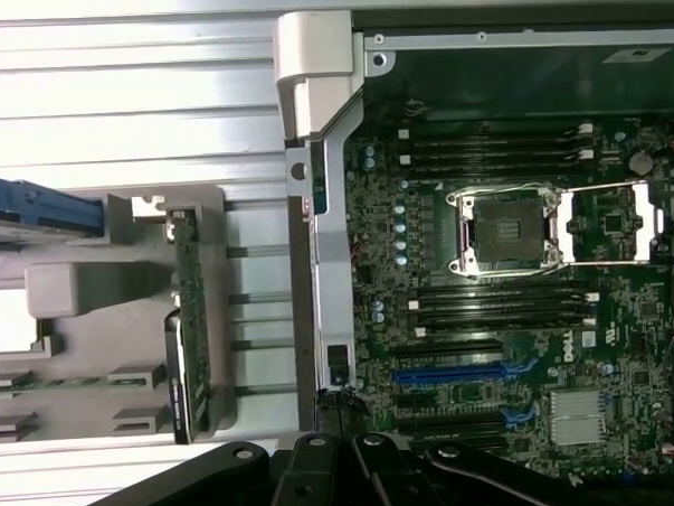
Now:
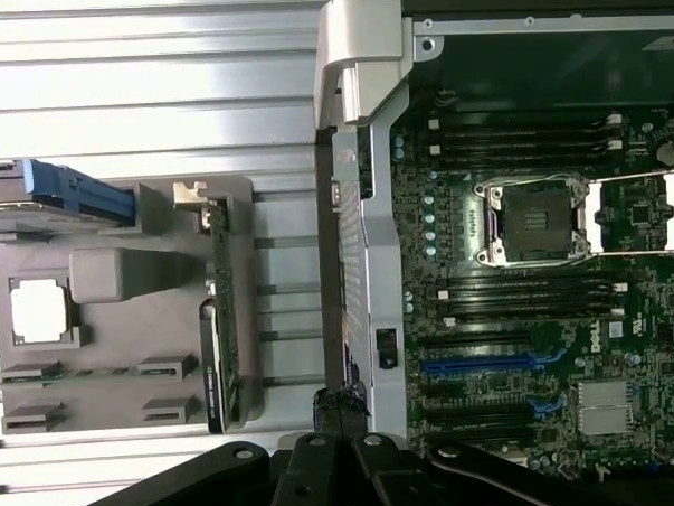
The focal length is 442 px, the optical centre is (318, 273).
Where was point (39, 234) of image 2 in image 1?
[9, 244]
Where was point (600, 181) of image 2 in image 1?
[572, 191]
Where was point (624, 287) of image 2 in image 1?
[596, 296]
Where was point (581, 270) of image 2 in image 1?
[554, 279]
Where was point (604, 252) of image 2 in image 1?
[576, 262]
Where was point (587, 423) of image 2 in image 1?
[559, 433]
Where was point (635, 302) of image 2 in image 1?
[608, 312]
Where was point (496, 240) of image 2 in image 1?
[468, 249]
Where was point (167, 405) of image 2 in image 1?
[137, 415]
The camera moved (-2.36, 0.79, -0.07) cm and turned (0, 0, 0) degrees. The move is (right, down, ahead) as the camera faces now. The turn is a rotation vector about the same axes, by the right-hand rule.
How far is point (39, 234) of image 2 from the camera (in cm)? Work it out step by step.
Match in image 1: (9, 244)
Lens distortion: small
Without the rotation = (9, 244) rotated by (0, 0, 0) degrees = (9, 244)
Shift in x = 9 - 39 = -30 px
Pixels from centre = 9 - 318 = -309 px
Depth = (focal length · move right - pixels from centre · move ahead) / shift = (442 · (-2.36) - (-309) · (-0.07)) / (-30) = (-1043.12 - 21.63) / (-30) = -1064.75 / (-30) = 35.5 cm
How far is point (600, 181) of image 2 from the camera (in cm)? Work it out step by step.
Match in image 1: (572, 191)
Lens distortion: small
Without the rotation = (572, 191) rotated by (0, 0, 0) degrees = (572, 191)
Shift in x = 572 - 600 = -28 px
Pixels from centre = 572 - 318 = 254 px
Depth = (focal length · move right - pixels from centre · move ahead) / shift = (442 · (-2.36) - 254 · (-0.07)) / (-28) = (-1043.12 - (-17.78)) / (-28) = -1025.34 / (-28) = 36.6 cm
